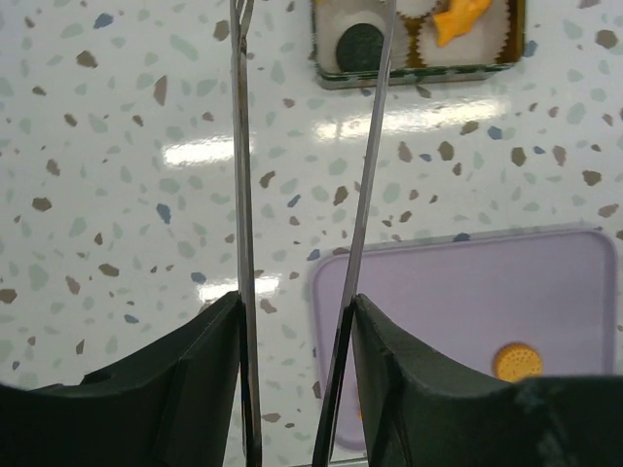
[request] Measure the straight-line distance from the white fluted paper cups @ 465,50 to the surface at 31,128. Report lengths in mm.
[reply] 418mm
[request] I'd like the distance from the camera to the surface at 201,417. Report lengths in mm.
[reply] 91mm
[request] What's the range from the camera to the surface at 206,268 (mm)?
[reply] 386mm
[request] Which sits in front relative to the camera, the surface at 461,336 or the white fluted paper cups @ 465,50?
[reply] the white fluted paper cups @ 465,50
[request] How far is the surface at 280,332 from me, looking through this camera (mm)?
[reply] 398mm
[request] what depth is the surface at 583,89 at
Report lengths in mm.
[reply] 356mm
